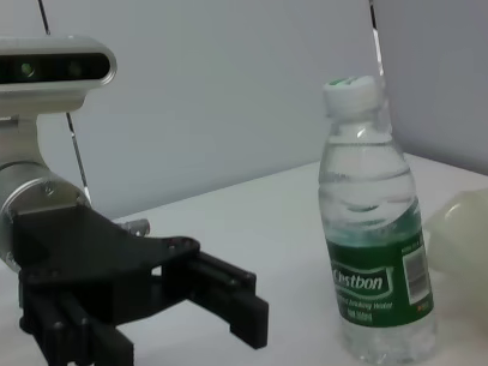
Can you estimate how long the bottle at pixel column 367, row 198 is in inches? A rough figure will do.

Around 7 in.

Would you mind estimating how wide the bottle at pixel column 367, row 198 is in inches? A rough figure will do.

Around 2 in.

